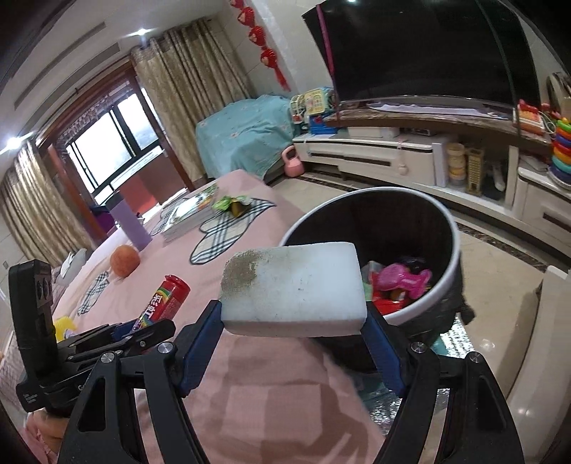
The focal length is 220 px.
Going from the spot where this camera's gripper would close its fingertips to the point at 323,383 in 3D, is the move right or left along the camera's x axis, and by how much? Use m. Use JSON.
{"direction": "right", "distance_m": 0.026}

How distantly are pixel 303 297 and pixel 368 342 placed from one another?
0.039 metres

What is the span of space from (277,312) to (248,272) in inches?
1.17

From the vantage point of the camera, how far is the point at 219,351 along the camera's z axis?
20.9 centimetres

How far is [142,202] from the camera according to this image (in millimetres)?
3275

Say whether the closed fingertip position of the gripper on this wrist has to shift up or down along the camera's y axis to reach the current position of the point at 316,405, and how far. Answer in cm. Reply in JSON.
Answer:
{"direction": "down", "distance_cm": 8.9}

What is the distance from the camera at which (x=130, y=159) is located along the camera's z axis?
2.936 metres

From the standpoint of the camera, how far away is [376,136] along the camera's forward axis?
3.310 ft

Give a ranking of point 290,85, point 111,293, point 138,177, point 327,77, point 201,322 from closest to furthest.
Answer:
point 201,322 < point 111,293 < point 327,77 < point 290,85 < point 138,177

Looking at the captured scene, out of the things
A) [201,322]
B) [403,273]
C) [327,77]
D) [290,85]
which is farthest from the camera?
[290,85]

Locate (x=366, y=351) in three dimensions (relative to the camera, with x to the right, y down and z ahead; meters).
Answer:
(0.065, 0.091, 0.164)

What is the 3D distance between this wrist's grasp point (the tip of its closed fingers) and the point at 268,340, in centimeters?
9.3

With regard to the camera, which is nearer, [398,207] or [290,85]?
[398,207]

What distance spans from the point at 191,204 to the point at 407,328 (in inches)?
23.44

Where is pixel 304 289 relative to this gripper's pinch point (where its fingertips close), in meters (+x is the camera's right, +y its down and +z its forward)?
(0.006, -0.014, -0.021)

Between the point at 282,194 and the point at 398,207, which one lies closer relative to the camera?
the point at 398,207

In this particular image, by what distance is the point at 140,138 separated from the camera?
2.877 metres

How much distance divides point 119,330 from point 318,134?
5.292ft

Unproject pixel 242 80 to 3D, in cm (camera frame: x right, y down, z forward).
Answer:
(-58.4, -200.2, 208.4)

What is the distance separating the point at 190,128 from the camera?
204.2 centimetres

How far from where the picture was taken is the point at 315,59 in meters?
1.239

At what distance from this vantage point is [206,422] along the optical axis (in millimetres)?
146

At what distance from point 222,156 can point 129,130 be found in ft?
8.982

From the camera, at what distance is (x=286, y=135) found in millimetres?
1642

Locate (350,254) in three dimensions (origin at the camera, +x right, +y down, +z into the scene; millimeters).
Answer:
(33, 5, 118)

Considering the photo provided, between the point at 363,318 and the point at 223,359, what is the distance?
16.9cm
